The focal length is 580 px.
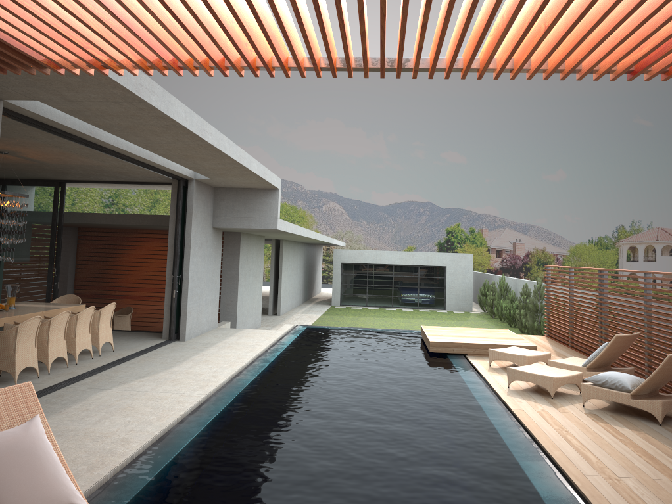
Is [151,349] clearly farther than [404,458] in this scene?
Yes

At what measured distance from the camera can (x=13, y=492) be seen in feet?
8.24

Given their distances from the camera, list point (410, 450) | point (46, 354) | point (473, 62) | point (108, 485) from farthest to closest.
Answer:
point (46, 354)
point (410, 450)
point (108, 485)
point (473, 62)

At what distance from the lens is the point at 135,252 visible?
16.5m

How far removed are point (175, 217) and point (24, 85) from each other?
6.70m

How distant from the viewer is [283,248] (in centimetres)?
2294

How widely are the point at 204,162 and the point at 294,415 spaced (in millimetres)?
4633

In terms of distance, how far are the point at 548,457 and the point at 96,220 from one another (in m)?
10.5

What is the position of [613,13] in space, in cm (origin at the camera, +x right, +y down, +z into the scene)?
(146, -126, 297)

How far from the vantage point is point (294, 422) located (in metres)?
6.51

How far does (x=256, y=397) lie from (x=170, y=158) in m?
4.04

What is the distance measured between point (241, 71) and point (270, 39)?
0.74 m

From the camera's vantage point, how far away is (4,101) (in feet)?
19.1

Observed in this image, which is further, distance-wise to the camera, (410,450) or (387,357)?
(387,357)

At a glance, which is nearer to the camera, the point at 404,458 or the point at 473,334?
the point at 404,458

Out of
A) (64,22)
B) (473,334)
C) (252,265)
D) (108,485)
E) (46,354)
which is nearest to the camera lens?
(64,22)

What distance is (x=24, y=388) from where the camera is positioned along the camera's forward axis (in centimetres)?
301

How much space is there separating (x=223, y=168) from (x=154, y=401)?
442 centimetres

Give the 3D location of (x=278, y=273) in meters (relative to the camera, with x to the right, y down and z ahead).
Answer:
(-2.38, 0.85, 24.13)

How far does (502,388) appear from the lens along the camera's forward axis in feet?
28.1

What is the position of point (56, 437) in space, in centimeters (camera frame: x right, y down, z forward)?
(-268, 176, 573)

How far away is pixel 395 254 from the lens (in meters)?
28.6

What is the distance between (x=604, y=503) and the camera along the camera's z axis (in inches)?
183
